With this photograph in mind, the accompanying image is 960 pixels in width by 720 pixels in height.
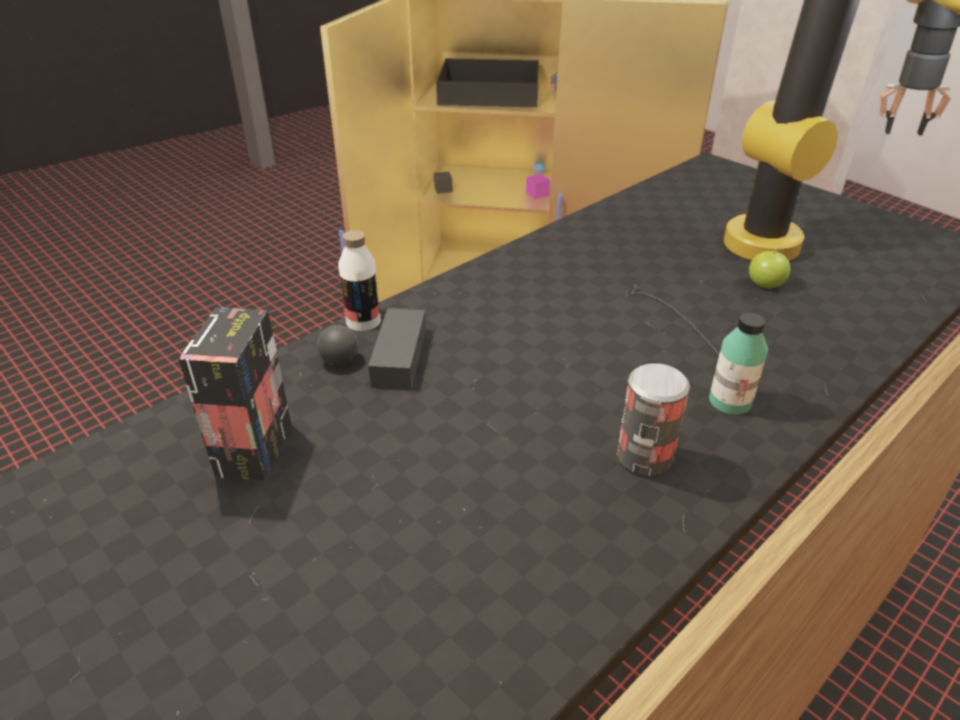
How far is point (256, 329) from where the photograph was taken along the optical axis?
0.80 m

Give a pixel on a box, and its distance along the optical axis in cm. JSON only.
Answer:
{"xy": [237, 392], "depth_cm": 77.5}

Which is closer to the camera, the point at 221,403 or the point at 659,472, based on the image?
the point at 221,403

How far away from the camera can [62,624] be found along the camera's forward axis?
705 millimetres

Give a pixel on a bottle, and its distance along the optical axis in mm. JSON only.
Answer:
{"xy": [740, 366], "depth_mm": 906}

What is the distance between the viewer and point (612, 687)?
154.4 centimetres

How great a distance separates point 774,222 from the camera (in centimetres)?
124.5

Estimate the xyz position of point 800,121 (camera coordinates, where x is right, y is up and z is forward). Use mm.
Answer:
(500, 372, 1142)

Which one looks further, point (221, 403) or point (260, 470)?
point (260, 470)

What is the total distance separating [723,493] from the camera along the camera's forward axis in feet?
2.76

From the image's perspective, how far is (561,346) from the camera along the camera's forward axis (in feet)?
3.51

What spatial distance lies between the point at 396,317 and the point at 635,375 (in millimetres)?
392

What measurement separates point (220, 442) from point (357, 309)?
0.32 meters

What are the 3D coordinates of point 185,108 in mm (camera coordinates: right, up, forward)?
(-1631, 1393, 4052)

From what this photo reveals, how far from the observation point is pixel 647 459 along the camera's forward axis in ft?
2.76

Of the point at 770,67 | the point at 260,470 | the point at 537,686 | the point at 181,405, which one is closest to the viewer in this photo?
the point at 537,686

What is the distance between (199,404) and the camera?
791 millimetres

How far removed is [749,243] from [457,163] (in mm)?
1290

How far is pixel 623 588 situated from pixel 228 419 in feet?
1.49
